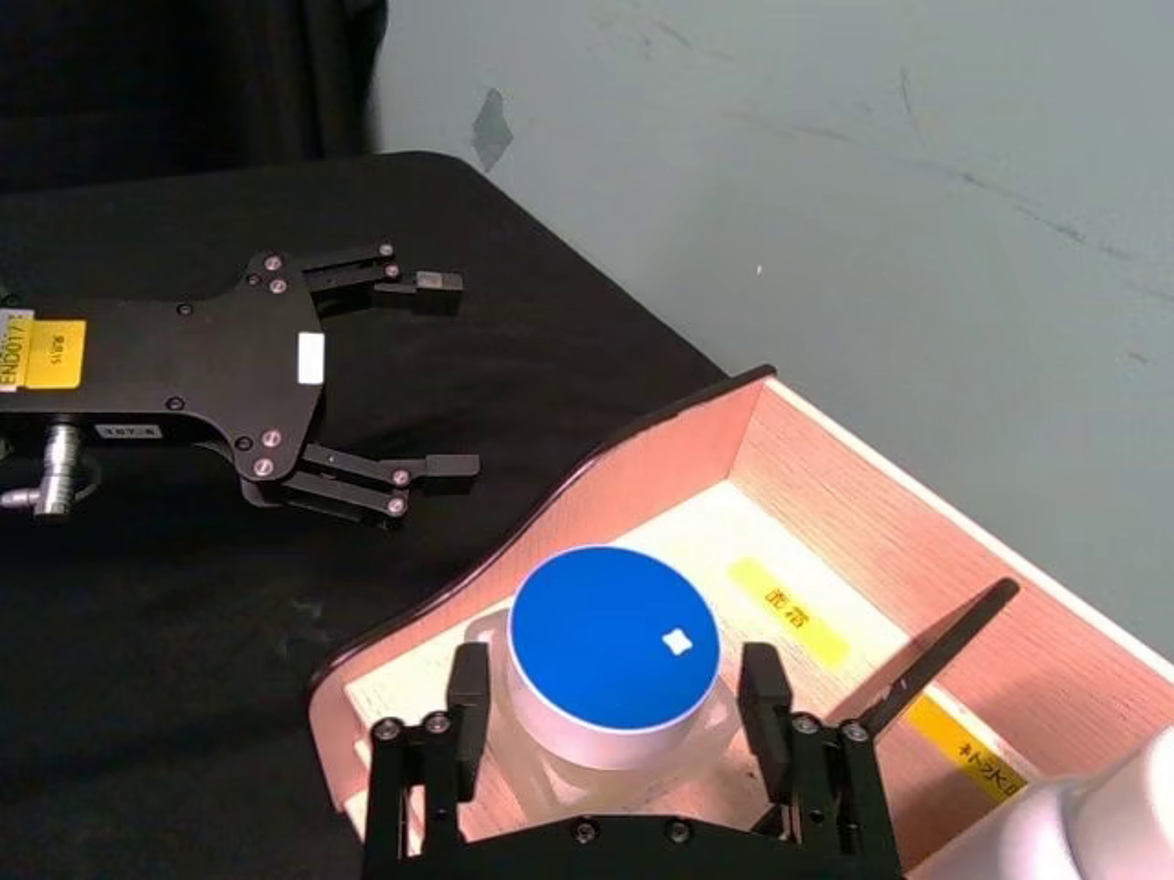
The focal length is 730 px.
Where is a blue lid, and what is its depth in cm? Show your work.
Pixel: (609, 635)
Edges: (524, 586), (707, 690)
Span in pixels = √((707 - 524)² + (690 - 586)²) = 210 px
Actual span ≈ 4.5 cm
Depth = focal length · actual span / span in pixels = 730 · 4.5 / 210 = 15.6 cm
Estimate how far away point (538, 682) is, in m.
0.15
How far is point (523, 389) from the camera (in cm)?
47.2
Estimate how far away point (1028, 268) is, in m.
0.34
